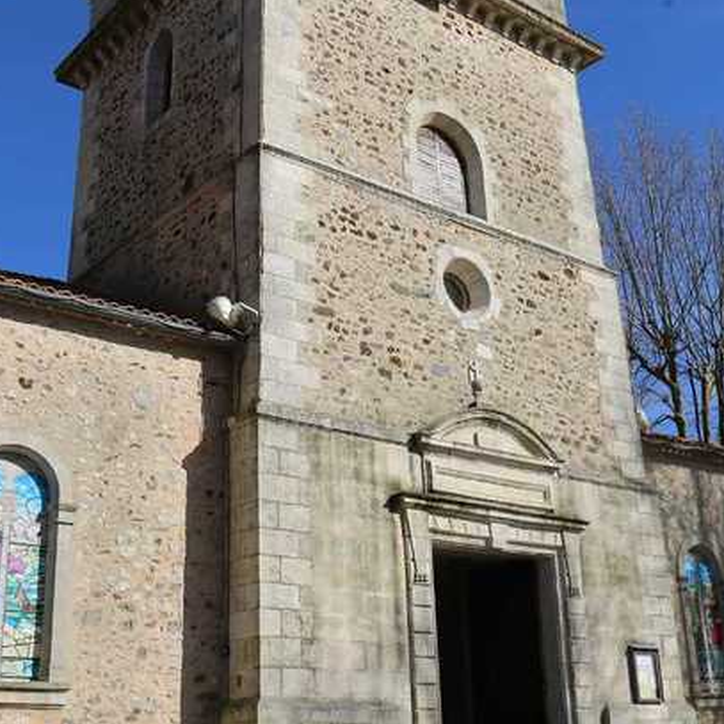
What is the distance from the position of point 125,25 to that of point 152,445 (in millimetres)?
7094

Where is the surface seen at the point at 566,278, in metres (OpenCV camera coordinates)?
(2.50, -1.02, 13.68)

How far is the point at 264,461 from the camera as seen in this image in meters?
9.89

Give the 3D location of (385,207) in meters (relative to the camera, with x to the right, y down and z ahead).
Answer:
(0.25, -1.67, 11.98)

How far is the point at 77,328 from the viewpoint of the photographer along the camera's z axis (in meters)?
9.71

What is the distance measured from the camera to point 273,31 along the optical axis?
11.8 meters

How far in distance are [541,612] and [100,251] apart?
688 centimetres

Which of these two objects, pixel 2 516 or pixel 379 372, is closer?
pixel 2 516

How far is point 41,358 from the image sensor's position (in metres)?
9.44

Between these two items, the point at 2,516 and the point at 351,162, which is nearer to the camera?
the point at 2,516

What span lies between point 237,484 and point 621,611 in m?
4.82

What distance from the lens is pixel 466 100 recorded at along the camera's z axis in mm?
13643

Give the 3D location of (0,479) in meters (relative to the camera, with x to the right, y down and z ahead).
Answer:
(-2.93, 0.95, 9.05)

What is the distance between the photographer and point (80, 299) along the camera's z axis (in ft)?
31.6

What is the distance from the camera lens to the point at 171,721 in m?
9.31

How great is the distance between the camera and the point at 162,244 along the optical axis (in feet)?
41.0

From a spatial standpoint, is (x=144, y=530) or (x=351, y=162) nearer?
(x=144, y=530)

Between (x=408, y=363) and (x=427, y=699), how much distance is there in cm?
327

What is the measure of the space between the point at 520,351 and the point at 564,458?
4.21 feet

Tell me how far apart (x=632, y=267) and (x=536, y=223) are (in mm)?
6600

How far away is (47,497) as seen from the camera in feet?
30.4
